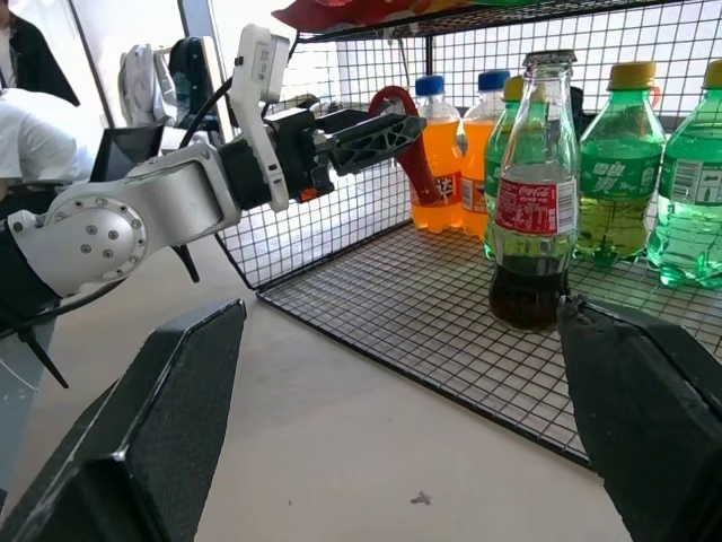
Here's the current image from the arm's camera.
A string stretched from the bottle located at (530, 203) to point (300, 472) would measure 20.7 cm.
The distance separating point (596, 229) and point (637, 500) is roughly 34.2 cm.
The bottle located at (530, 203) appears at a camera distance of 27.8 cm.
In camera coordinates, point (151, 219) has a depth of 27.1 cm.
